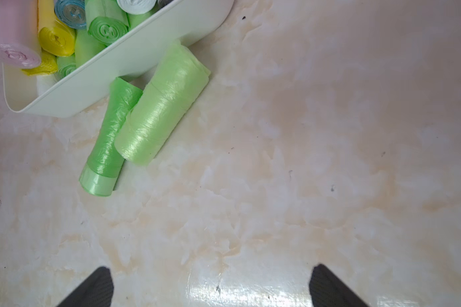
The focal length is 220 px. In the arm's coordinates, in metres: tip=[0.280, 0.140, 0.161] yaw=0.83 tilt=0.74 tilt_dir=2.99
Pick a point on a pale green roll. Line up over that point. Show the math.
Pale green roll: at (67, 65)
Spot straight below the gripper: (274, 224)
Gap right in the image: about -0.278 m
Gap up in the image: about 0.199 m
Image right, in the arm's axes = (cos(yaw), sin(yaw)) = (cos(0.83), sin(0.83)) = (0.675, 0.738)
Image up, in the arm's axes = (-sin(yaw), cos(yaw)) = (-0.738, 0.675)
Move = gap right * image right + gap up * image up = -0.278 * (0.675, 0.738) + 0.199 * (-0.738, 0.675) = (-0.335, -0.071) m
Goal = tip + move = (0.280, 0.140) + (-0.335, -0.071) = (-0.055, 0.069) m
Distance to move = sqrt((-0.335)^2 + (-0.071)^2) = 0.342 m
Lined up already (within 0.02 m)? 0.342 >= 0.02, so no
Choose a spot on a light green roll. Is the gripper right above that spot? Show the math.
Light green roll: at (107, 18)
Spot straight below the gripper: (274, 224)
Gap right in the image: about -0.152 m
Gap up in the image: about 0.204 m
Image right, in the arm's axes = (cos(yaw), sin(yaw)) = (cos(0.83), sin(0.83)) = (0.675, 0.738)
Image up, in the arm's axes = (-sin(yaw), cos(yaw)) = (-0.738, 0.675)
Move = gap right * image right + gap up * image up = -0.152 * (0.675, 0.738) + 0.204 * (-0.738, 0.675) = (-0.253, 0.026) m
Goal = tip + move = (0.280, 0.140) + (-0.253, 0.026) = (0.027, 0.166) m
Distance to move = sqrt((-0.253)^2 + 0.026^2) = 0.254 m
Lined up (within 0.02 m)? 0.254 >= 0.02, so no
